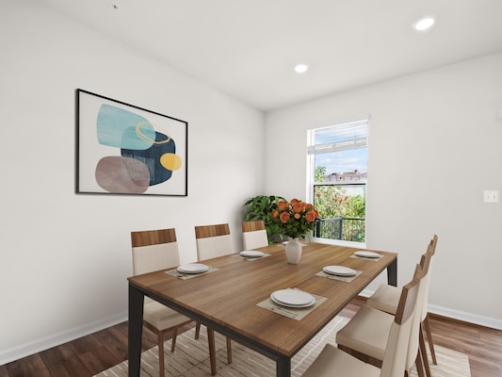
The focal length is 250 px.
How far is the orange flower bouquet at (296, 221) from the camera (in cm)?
175.9
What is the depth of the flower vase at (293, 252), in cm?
181.2
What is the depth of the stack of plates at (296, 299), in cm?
112.8
